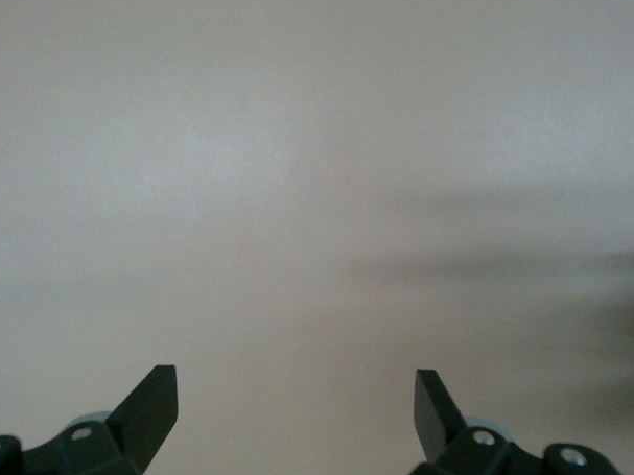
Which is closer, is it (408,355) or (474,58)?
(474,58)

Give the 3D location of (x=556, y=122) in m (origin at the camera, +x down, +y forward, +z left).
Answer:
(-0.153, 0.531, -0.318)

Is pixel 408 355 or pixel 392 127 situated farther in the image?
pixel 408 355

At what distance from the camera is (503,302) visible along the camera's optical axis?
0.564 metres

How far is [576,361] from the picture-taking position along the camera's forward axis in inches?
22.47

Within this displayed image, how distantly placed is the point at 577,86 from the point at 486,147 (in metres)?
0.140

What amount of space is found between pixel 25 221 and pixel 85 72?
0.741 feet

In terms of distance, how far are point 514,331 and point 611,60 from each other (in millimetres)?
382

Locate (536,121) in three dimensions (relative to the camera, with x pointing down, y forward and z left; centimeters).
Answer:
(-15.4, 53.2, -29.2)

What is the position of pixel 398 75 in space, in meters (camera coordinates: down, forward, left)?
(-0.213, 0.530, -0.107)

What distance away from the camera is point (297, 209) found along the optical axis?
55.8 centimetres

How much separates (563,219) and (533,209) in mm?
45

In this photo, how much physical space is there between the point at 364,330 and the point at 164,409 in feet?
1.505

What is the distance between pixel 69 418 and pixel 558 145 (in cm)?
80.7

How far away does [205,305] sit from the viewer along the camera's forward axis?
1.906ft

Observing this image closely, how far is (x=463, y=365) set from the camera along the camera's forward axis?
578 millimetres

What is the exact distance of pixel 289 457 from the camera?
0.607 m

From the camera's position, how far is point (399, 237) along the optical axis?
0.558 m

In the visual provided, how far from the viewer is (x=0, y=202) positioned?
57.1 cm

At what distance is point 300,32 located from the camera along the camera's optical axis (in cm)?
52.8

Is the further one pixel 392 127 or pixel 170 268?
pixel 170 268
